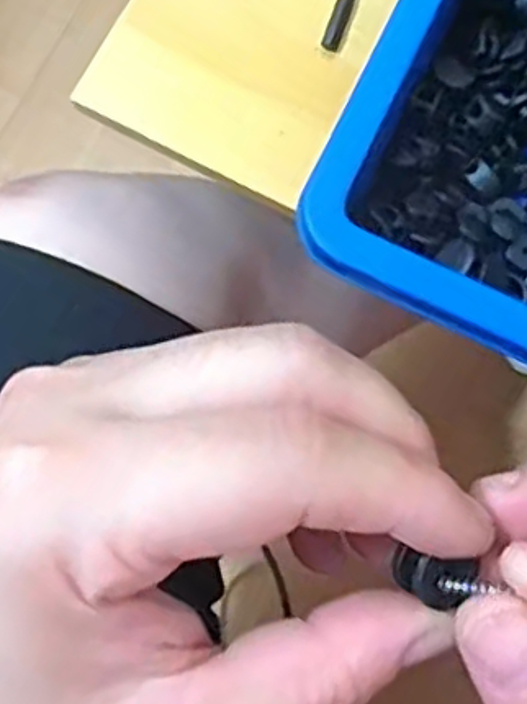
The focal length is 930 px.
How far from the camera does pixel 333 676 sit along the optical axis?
16.3 cm

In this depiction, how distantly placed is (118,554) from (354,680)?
4.9cm

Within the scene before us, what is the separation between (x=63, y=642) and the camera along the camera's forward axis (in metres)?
0.146

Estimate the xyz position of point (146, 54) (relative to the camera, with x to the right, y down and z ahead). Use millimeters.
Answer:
(-48, -121, 371)

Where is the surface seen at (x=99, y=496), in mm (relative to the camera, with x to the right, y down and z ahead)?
(-24, 21, 142)

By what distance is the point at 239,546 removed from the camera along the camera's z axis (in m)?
0.147

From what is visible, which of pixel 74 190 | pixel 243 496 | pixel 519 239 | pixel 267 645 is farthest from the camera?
pixel 74 190

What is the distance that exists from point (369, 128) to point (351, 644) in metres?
0.171

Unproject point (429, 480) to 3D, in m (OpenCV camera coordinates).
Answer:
(0.027, 0.021, 0.156)

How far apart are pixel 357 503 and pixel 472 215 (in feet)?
0.645

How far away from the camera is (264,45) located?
1.272 feet

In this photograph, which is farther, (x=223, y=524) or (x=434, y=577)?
(x=434, y=577)

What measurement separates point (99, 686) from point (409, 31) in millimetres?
217

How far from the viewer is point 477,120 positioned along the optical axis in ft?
1.065

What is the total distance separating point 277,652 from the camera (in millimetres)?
163

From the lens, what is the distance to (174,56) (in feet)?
1.233

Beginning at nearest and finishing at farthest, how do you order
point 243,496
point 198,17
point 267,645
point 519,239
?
point 243,496 → point 267,645 → point 519,239 → point 198,17

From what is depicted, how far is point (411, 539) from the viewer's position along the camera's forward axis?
0.157m

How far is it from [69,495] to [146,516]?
0.040ft

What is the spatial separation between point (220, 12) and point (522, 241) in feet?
0.523

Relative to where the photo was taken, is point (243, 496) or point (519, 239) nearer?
point (243, 496)

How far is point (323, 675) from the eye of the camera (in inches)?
6.40

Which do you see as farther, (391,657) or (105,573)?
(391,657)
